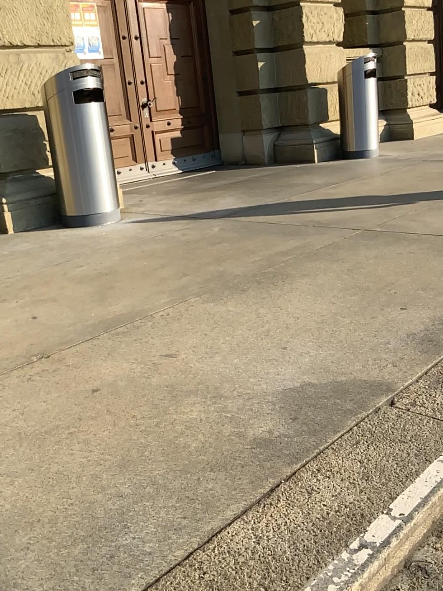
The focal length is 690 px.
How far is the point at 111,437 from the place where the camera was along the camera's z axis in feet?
6.99

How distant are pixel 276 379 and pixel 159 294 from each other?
3.97 ft

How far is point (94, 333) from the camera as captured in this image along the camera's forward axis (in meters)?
3.03

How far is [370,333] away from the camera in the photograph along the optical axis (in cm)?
273

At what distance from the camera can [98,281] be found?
381cm

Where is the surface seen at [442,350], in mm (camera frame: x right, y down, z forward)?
(803, 198, 2495)

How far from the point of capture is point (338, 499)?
5.58 feet

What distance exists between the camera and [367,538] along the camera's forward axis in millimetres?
1592

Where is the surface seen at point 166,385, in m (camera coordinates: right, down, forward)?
(-0.19, 0.31, 2.46)

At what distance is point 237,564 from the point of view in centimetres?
152

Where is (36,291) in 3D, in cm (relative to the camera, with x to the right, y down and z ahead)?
(-99, -2, 373)

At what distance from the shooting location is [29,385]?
8.42 feet

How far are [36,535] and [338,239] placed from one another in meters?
2.91

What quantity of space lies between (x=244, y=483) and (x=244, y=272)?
2.01 meters

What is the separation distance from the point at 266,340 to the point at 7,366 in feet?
3.36

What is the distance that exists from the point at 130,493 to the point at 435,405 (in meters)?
0.94

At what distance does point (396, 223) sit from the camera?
14.5ft
